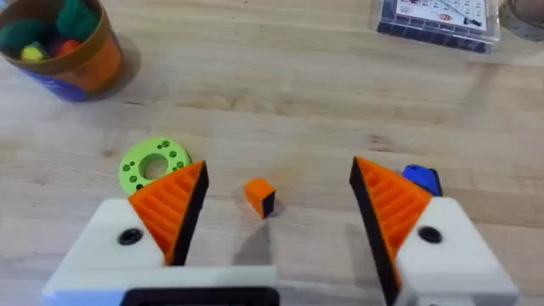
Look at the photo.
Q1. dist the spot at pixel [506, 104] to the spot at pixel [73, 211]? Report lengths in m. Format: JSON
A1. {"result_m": 0.644}

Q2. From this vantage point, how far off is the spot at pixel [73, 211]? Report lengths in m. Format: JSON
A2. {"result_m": 0.397}

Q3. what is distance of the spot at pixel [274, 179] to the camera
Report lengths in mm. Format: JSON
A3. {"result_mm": 423}

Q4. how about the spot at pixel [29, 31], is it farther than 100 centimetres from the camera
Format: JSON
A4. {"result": false}

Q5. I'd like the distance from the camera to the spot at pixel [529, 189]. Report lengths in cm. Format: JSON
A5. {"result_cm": 42.7}

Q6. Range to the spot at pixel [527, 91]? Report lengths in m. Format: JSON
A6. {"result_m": 0.498}

